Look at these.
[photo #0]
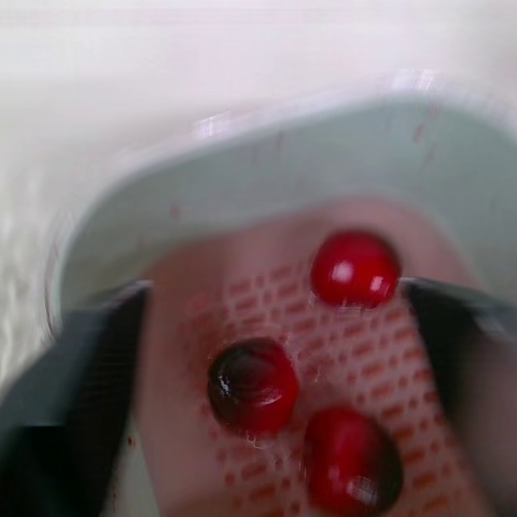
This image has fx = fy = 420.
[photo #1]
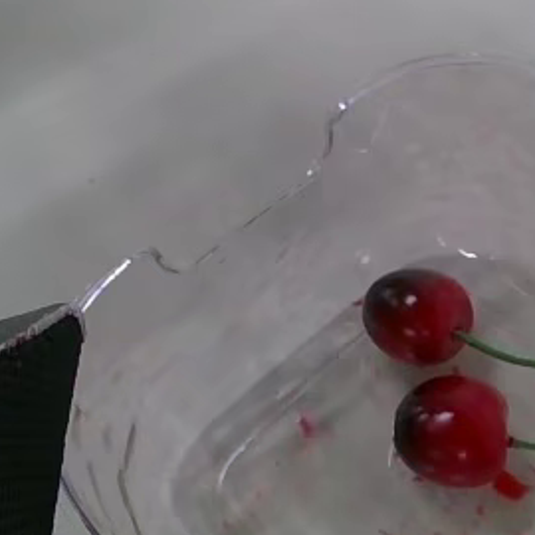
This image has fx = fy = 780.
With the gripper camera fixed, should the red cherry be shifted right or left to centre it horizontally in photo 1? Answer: left
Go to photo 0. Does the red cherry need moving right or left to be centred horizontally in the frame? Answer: left
